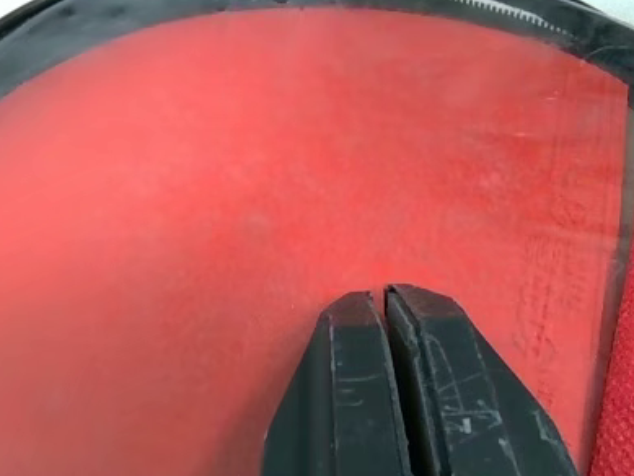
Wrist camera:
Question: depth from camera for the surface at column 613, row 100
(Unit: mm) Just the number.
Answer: 130

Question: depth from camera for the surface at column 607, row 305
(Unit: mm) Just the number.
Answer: 104

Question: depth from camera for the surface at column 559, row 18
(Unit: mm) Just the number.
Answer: 149

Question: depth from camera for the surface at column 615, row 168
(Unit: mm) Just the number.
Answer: 119

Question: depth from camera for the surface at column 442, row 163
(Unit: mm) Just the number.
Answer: 123

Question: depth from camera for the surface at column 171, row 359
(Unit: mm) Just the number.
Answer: 101

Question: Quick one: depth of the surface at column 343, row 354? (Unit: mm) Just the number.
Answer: 76

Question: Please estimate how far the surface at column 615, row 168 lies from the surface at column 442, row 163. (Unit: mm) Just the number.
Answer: 32

